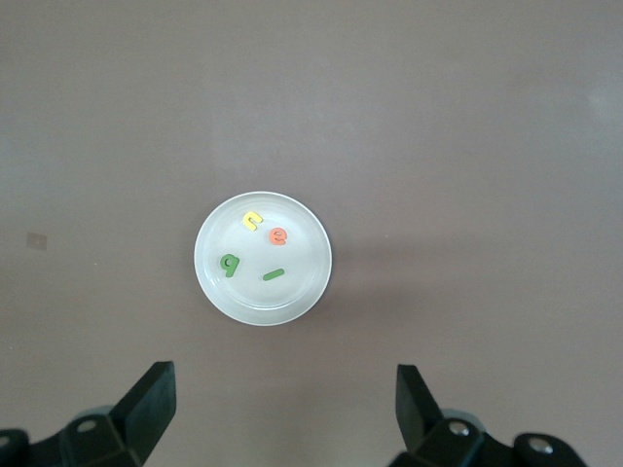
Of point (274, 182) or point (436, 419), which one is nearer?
point (436, 419)

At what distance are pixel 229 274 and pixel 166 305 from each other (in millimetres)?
112

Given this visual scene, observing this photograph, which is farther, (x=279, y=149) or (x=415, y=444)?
(x=279, y=149)

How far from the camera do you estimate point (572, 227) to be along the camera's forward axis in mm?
555

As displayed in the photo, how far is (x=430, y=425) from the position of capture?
11.2cm

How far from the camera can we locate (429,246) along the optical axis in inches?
22.09

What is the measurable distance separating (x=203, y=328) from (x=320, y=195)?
10.75 inches

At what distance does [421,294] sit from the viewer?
0.570 m

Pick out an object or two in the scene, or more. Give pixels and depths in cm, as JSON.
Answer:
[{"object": "beige plate", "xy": [310, 263], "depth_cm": 56.0}]

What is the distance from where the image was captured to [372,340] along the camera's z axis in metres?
0.581

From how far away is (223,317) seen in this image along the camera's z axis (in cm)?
57.9

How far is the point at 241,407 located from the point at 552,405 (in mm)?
490

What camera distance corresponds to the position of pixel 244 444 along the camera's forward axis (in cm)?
60.6

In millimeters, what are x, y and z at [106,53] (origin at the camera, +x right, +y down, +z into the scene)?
(-292, -257, 526)

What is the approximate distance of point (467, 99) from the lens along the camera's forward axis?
1.746ft

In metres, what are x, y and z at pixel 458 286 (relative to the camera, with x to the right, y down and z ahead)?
(0.218, 0.078, 0.568)

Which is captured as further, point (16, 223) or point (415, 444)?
point (16, 223)

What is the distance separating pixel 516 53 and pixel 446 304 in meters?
0.373
